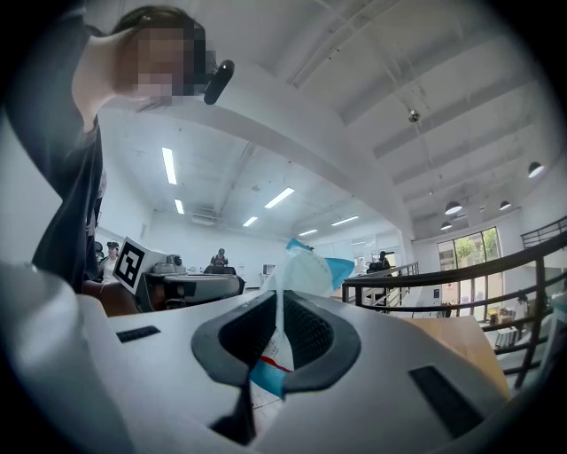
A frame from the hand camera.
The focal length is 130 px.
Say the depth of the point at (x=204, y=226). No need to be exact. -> 560 centimeters
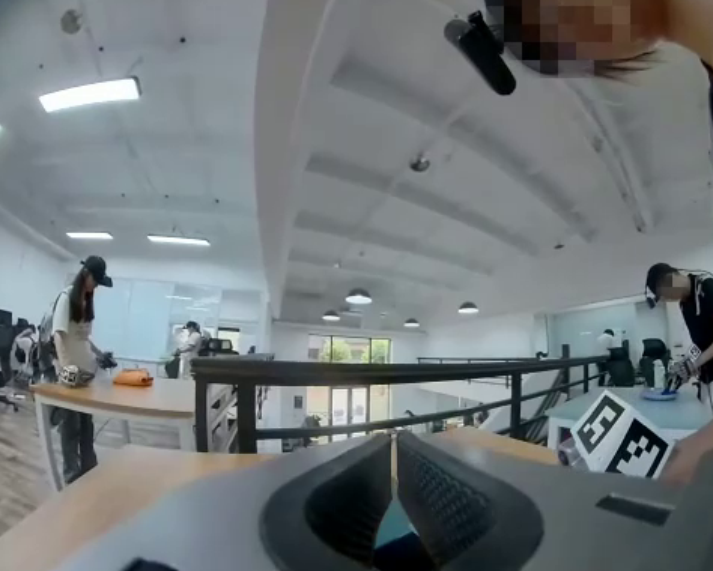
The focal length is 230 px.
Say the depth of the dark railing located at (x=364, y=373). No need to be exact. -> 82 centimeters
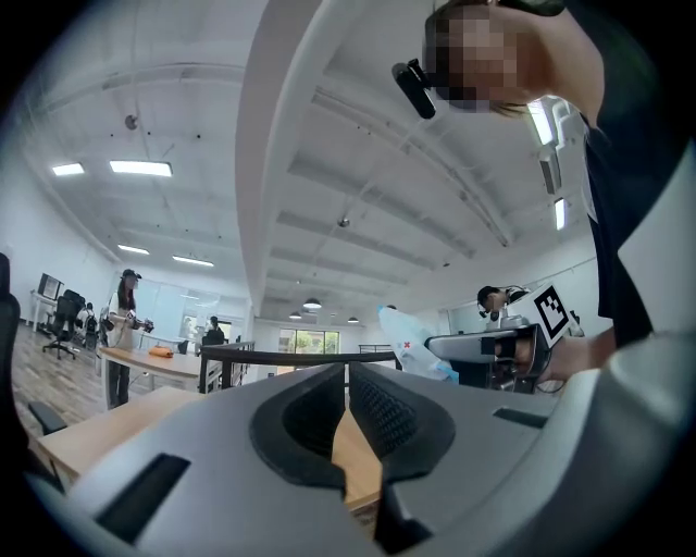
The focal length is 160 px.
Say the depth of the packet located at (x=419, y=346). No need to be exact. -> 17 centimeters
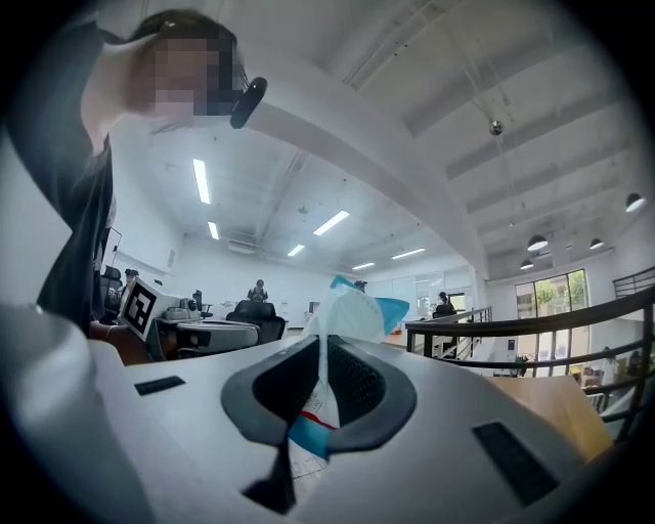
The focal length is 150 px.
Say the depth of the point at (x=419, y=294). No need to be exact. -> 517 centimeters
